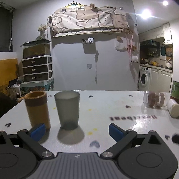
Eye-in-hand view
**From where this photo was taken, how far away is the frosted grey cup at (67, 110)?**
29 cm.

**The frosted grey cup at (67, 110): how wide?**
7 cm.

**Measure the frosted grey cup at (67, 110) for me, longest side.**
12 cm.

**In this picture, how far from the camera is the tan cup at (37, 109)?**
28 cm.

